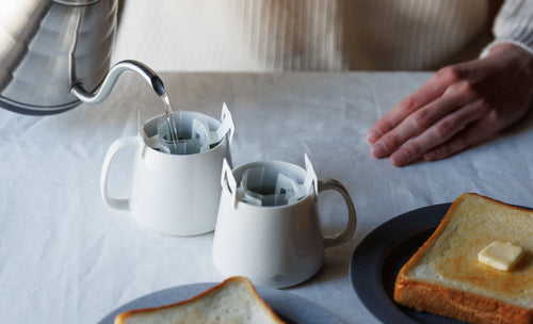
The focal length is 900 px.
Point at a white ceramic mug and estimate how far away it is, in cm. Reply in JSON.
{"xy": [274, 227], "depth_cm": 68.4}
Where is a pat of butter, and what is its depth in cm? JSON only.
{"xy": [500, 255], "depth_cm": 70.4}
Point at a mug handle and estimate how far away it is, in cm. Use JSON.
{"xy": [106, 172], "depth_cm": 76.8}
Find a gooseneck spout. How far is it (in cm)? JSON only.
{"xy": [113, 79], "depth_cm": 79.9}
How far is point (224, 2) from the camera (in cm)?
115.8
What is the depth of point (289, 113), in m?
0.983
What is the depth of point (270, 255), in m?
0.695
